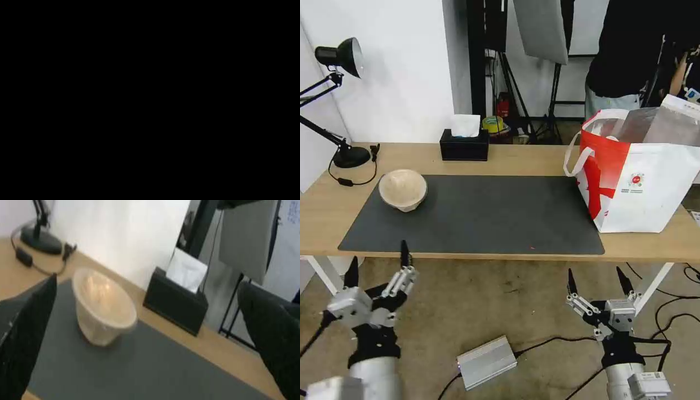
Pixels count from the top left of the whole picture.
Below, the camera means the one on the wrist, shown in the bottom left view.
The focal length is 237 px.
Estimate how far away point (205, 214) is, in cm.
99.4
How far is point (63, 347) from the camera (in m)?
0.444
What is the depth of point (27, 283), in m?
0.578
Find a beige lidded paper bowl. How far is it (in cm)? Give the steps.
Location: (104, 305)
Endpoints: (77, 269), (119, 336)
Size in pixels = √((119 - 77)² + (336 - 269)²) = 79 px
Actual size ≈ 17.3 cm
Depth = focal length · actual size / size in pixels = 237 · 17.3 / 79 = 51.9 cm
